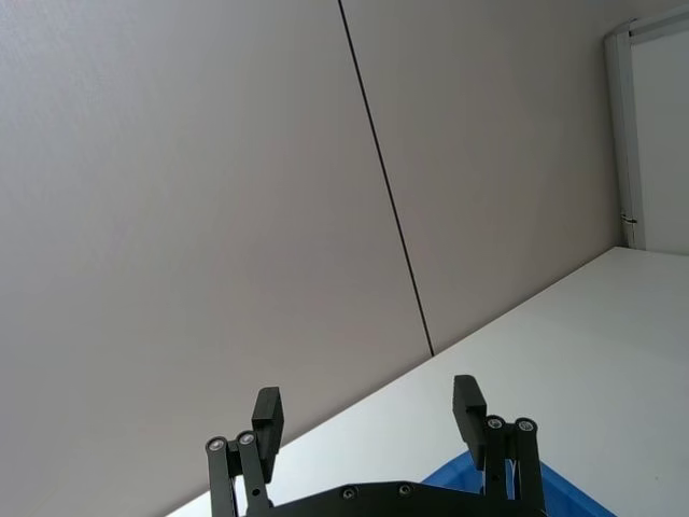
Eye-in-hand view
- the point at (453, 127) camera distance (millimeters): 574
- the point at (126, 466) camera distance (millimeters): 450
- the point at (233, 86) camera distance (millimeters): 444
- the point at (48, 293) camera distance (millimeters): 397
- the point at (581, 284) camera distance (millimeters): 670
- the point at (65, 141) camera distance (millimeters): 386
